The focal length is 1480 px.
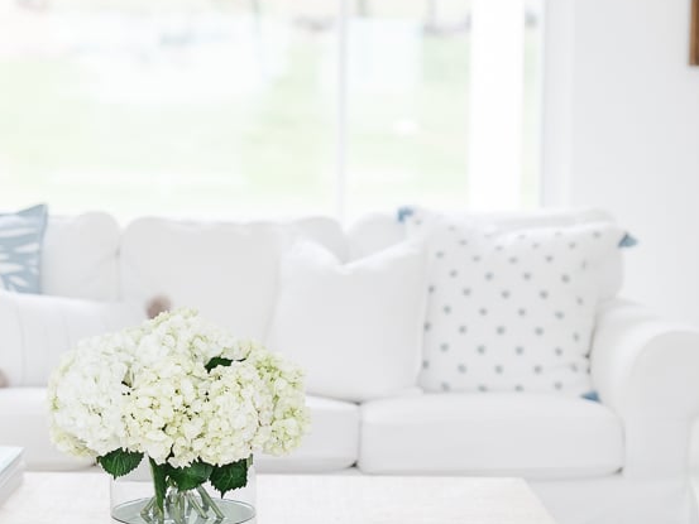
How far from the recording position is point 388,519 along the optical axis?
250 centimetres

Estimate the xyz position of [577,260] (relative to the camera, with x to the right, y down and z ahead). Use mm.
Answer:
(570, -4, 3753)

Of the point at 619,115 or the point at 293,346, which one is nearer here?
the point at 293,346

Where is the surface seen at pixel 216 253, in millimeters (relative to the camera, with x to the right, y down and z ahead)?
(-345, -23, 3832)

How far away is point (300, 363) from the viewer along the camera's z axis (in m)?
3.61

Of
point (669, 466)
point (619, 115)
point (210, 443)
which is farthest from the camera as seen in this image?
point (619, 115)

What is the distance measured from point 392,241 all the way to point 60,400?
190cm

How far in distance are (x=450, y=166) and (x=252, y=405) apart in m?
3.17

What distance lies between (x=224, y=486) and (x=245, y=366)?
0.17 m

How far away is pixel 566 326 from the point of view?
3.68 meters

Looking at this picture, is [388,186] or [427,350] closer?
[427,350]

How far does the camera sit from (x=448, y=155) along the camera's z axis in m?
5.12

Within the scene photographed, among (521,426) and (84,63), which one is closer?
(521,426)

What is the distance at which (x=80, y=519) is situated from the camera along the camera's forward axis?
246 centimetres

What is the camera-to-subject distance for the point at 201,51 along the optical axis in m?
5.02

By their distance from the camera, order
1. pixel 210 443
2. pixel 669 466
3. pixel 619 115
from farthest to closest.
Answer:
pixel 619 115, pixel 669 466, pixel 210 443

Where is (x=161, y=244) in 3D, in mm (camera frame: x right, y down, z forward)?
(-492, -46, 3843)

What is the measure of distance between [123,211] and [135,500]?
9.55 feet

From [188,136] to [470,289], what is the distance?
5.39 feet

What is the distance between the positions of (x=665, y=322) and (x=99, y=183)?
223 centimetres

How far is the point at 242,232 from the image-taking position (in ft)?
12.7

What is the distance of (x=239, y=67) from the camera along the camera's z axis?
502 cm

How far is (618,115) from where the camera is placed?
495cm
